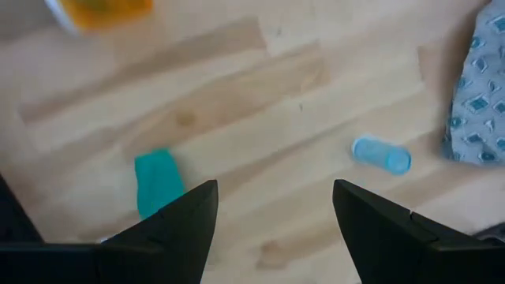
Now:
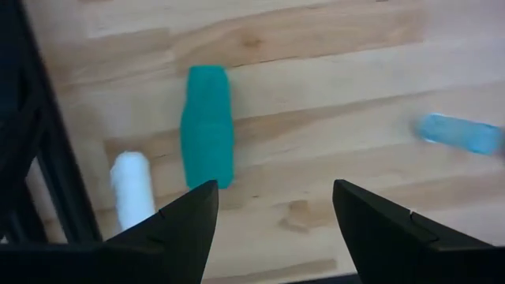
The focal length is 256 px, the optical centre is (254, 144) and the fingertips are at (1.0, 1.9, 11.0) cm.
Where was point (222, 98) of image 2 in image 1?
[170, 177]
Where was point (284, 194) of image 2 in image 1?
[253, 239]
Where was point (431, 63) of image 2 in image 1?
[347, 96]
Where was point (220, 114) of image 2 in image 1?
[171, 191]
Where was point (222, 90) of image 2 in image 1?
[168, 169]
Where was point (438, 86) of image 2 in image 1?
[359, 113]
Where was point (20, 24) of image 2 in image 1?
out of view
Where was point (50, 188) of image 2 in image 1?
out of view
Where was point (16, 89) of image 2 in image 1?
out of view
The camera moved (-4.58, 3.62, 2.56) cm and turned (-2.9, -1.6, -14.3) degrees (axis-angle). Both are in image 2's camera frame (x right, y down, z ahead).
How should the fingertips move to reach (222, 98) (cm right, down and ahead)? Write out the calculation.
In image 1: (170, 177)
Lens distortion: small
Corrected for the turn = (170, 177) rotated by (2.9, 1.6, 14.3) degrees = (174, 143)
Shift in x = 174 − 222 = -48 px
Pixels from centre = 174 − 254 = -80 px
Depth = (focal length × move right − pixels from centre × move ahead) / shift = (256 × (-4.58) − (-80) × 2.56) / (-48) = (-1172.48 − (-204.8)) / (-48) = -967.68 / (-48) = 20.2 cm
Right of the camera = (x − centre x) × depth / focal length = (222 − 254) × 20.2 / 256 = -2.5 cm
Down from the camera = (y − centre y) × depth / focal length = (98 − 144) × 20.2 / 256 = -3.6 cm
Offset = (right, down, depth) − fingertips = (-2.5, -3.6, 20.2) − (1.0, 1.9, 11.0) = (-3.5, -5.5, 9.2) cm
Between the fingers? no
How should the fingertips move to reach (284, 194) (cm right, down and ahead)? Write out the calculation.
In image 1: (253, 239)
Lens distortion: small
Corrected for the turn = (253, 239) rotated by (2.9, 1.6, 14.3) degrees = (239, 222)
Shift in x = 239 − 284 = -45 px
Pixels from centre = 239 − 254 = -15 px
Depth = (focal length × move right − pixels from centre × move ahead) / shift = (256 × (-4.58) − (-15) × 2.56) / (-45) = (-1172.48 − (-38.4)) / (-45) = -1134.08 / (-45) = 25.2 cm
Right of the camera = (x − centre x) × depth / focal length = (284 − 254) × 25.2 / 256 = 3.0 cm
Down from the camera = (y − centre y) × depth / focal length = (194 − 144) × 25.2 / 256 = 4.9 cm
Offset = (right, down, depth) − fingertips = (3.0, 4.9, 25.2) − (1.0, 1.9, 11.0) = (2.0, 3.0, 14.2) cm
Between the fingers? no
